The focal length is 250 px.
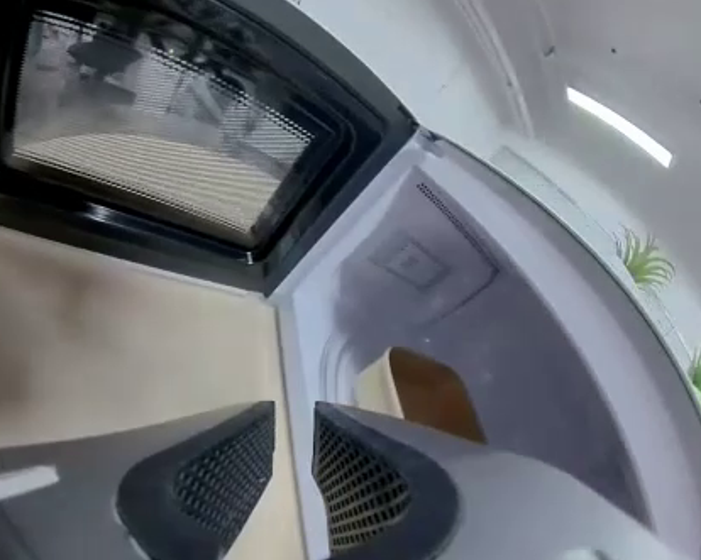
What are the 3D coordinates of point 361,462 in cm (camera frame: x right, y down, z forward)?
(0.6, 6.0, 7.4)

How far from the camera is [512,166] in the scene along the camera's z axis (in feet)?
12.108

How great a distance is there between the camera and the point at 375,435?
0.077 m

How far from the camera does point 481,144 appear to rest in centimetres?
377.5

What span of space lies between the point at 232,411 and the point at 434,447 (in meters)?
0.074

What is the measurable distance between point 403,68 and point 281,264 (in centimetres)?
355.7

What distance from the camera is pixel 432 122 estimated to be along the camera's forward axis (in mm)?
3293

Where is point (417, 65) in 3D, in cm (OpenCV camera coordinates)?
(93.5, -263.5, 265.8)

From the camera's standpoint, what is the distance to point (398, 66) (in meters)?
2.619

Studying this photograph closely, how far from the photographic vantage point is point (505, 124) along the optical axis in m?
3.606

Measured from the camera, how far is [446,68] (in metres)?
2.775

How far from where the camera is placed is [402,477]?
0.057 m

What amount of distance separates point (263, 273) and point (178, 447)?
0.268 m
